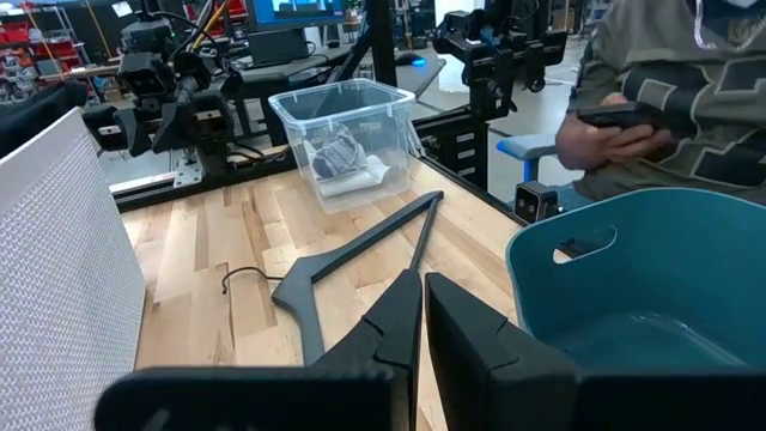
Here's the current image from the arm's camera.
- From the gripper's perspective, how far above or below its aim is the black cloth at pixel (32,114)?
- up 1.0 in
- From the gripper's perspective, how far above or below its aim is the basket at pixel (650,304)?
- down 5.5 in
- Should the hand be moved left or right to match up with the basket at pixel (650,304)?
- right
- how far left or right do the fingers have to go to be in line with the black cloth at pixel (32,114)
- left 13.4 in
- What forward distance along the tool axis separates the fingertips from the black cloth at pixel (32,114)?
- 10.7 in
